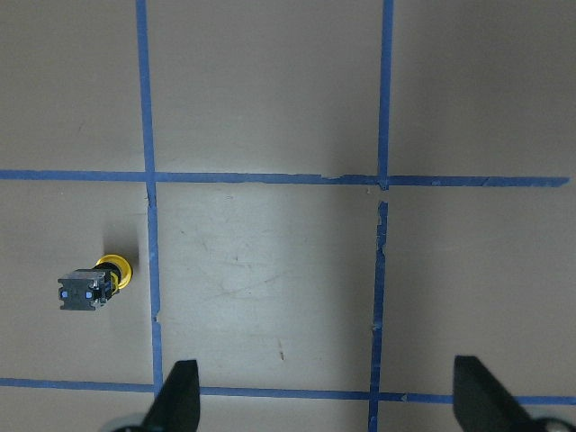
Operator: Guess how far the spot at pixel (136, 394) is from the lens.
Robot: Depth: 472 mm.
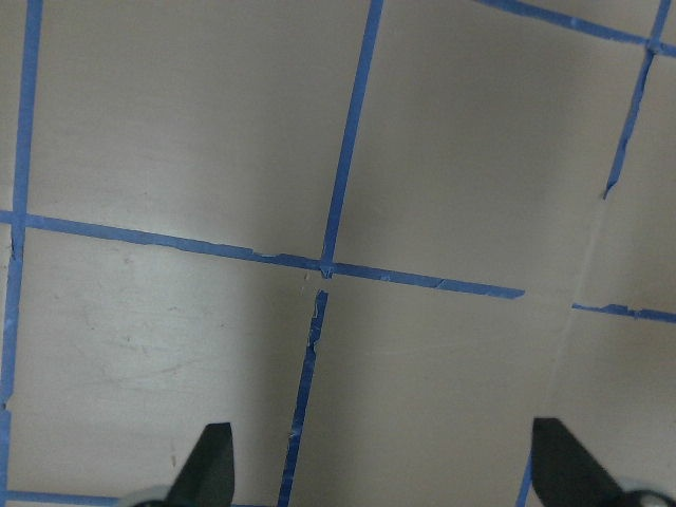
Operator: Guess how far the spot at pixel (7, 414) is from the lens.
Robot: Depth: 400 mm.
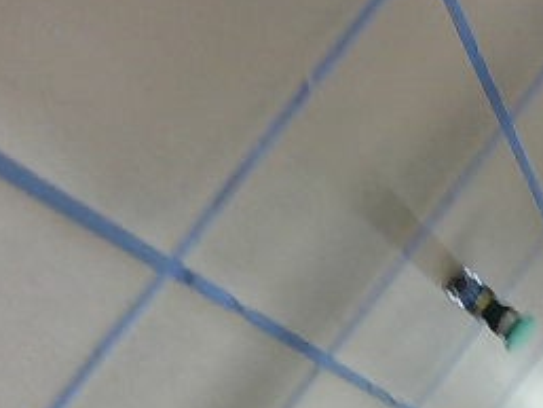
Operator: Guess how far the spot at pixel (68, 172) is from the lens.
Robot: Depth: 495 mm.
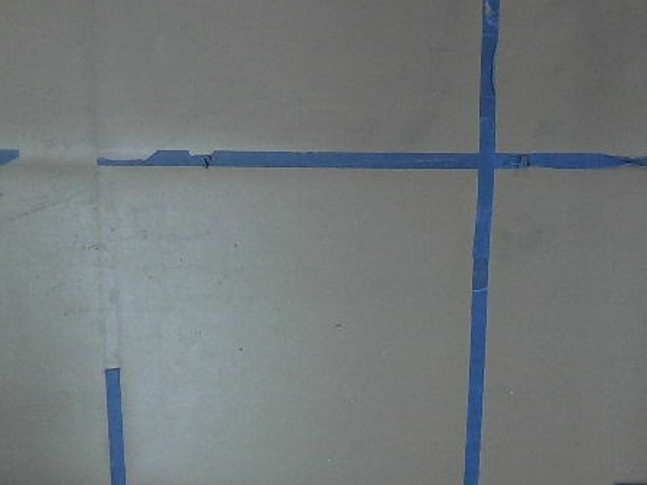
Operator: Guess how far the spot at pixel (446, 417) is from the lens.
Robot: Depth: 453 mm.
